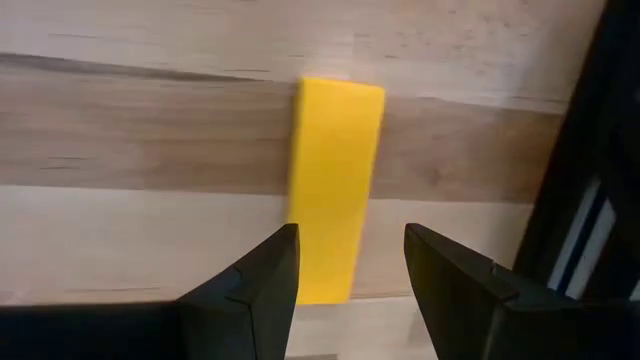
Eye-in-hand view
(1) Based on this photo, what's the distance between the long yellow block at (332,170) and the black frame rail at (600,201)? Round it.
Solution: 12 centimeters
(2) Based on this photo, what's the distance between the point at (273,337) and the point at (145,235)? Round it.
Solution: 8 centimeters
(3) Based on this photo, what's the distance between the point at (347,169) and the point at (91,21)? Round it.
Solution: 10 centimeters
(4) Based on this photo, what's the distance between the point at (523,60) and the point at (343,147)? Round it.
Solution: 8 centimeters
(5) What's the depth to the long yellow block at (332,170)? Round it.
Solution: 13 centimeters
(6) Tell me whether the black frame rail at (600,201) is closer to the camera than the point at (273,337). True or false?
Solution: false
